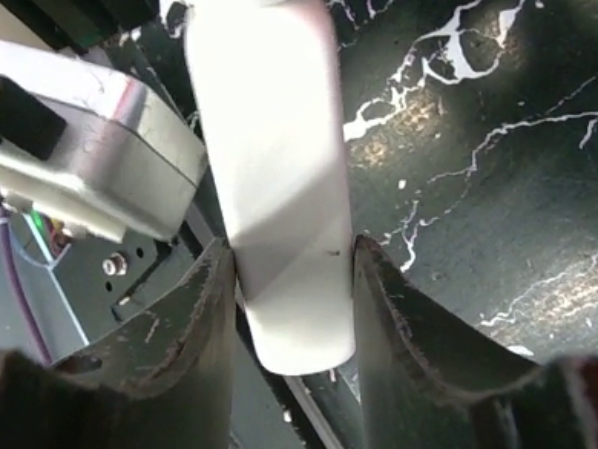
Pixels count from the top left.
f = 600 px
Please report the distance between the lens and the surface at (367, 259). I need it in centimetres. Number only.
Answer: 12.5
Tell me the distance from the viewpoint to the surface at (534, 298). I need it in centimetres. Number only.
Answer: 22.0
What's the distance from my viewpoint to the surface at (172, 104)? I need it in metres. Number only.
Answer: 0.313
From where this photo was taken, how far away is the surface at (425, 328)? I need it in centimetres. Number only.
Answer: 9.0
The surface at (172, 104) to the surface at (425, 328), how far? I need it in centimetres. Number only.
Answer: 25.1
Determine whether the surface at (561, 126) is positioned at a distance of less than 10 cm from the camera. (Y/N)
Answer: N
